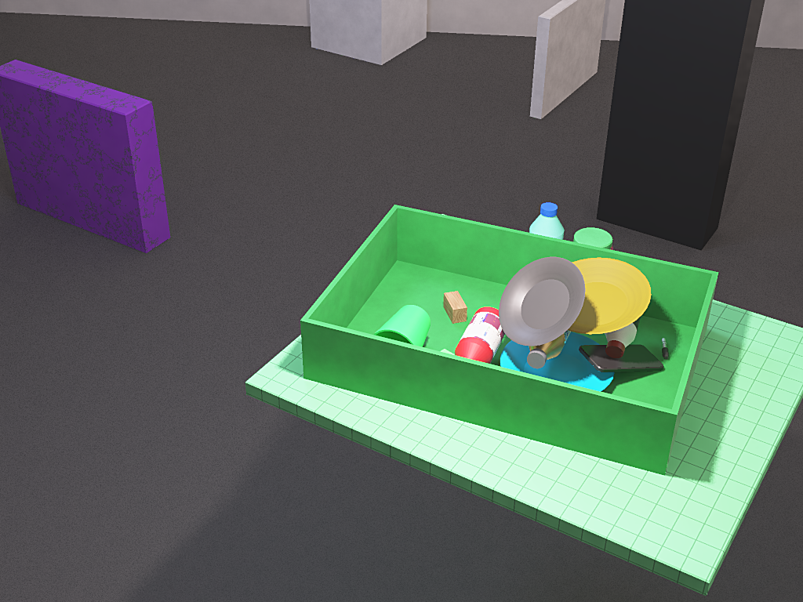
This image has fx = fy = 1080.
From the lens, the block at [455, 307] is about 6.2 feet away.
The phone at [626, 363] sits 5.8 feet from the camera.
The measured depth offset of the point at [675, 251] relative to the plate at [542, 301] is 5.7 feet.
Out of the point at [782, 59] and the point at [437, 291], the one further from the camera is the point at [782, 59].
